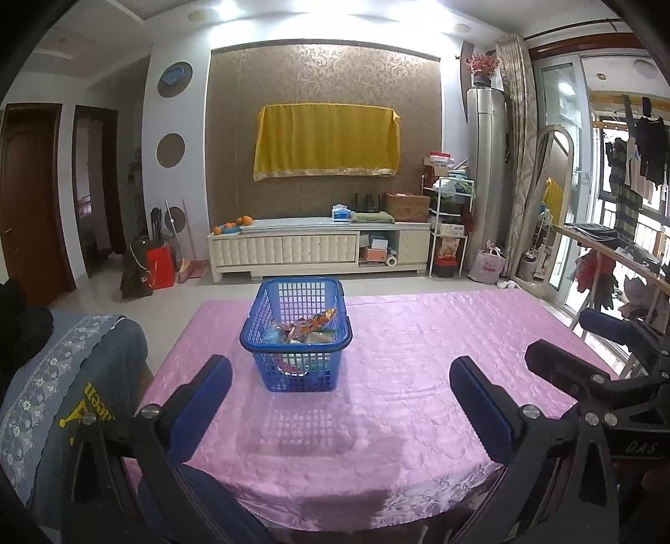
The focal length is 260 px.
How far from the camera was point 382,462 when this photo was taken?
29.1 centimetres

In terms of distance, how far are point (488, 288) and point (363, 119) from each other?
1627mm

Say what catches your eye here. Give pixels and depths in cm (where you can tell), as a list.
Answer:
- metal rack (450,226): 177.8 cm
- white TV cabinet (318,247): 178.9 cm
- grey cushion (63,376)
- blue plastic basket (268,359): 37.1 cm
- pink quilted tablecloth (418,356): 50.8 cm

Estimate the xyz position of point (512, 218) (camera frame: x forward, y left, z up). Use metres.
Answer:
(1.763, -1.477, 0.527)

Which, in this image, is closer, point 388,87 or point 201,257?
point 388,87

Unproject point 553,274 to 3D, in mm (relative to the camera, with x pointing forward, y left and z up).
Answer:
(1532, -1743, 50)

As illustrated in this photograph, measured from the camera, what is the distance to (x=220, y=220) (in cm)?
194.9

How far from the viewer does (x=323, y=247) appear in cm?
179.4

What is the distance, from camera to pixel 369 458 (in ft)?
0.982

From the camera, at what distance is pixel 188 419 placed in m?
0.071

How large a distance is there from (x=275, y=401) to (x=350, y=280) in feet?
4.877

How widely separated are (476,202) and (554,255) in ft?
2.581

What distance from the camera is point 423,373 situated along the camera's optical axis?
45.9 centimetres

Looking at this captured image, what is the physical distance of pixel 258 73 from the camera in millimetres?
1476

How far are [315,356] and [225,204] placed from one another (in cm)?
191.5

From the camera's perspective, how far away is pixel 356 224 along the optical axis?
1761 mm

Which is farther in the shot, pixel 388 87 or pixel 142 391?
pixel 388 87

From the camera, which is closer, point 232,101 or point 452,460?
point 452,460
